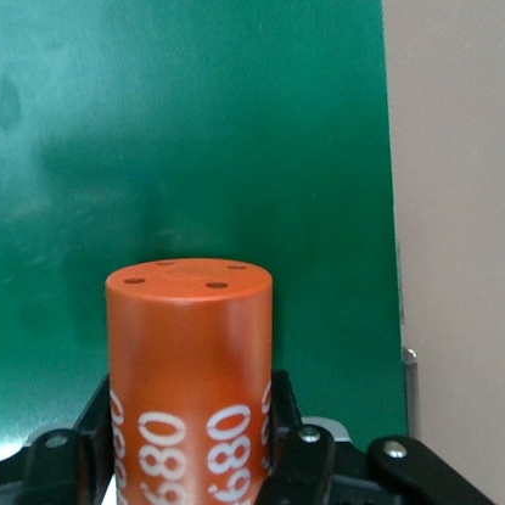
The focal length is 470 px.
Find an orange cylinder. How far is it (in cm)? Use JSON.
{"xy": [189, 319], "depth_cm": 10.4}
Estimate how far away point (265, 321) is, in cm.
11.6
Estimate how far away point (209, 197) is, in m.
0.154
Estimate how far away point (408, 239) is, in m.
0.241
